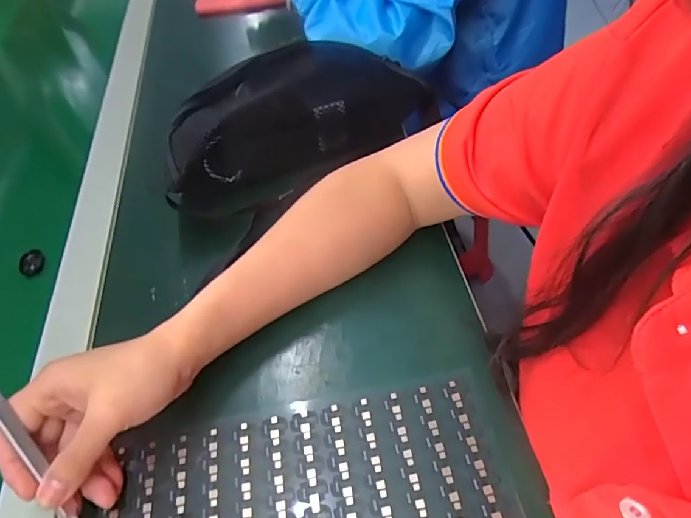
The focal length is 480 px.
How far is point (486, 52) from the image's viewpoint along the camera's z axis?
0.715 meters

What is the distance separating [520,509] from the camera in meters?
0.283

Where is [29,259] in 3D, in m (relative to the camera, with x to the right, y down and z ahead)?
(-0.293, 0.001, 0.444)

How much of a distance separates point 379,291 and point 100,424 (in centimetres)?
21.4

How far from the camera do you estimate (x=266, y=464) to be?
1.020ft

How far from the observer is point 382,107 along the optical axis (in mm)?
484

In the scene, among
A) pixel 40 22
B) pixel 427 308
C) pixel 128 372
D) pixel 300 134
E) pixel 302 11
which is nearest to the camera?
pixel 128 372

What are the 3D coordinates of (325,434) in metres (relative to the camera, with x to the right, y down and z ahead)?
(-0.013, 0.117, 0.320)

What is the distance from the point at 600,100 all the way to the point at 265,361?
267 mm

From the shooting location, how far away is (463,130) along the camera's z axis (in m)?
0.316

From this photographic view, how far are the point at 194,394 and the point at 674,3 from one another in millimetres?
353

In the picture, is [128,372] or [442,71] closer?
[128,372]

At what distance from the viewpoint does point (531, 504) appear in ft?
0.933

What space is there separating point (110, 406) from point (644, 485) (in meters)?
0.274

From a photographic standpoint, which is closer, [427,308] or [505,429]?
[505,429]

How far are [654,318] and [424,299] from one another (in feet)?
0.690

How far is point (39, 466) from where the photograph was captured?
11.01 inches

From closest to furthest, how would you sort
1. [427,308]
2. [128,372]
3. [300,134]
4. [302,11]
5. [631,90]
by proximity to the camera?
[631,90]
[128,372]
[427,308]
[300,134]
[302,11]

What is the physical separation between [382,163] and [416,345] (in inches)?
5.67

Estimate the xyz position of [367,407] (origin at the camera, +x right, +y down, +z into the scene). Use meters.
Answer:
(0.015, 0.102, 0.329)

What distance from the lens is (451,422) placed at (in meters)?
0.319

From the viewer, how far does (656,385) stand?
174mm

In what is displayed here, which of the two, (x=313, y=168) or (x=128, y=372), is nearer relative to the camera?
(x=128, y=372)
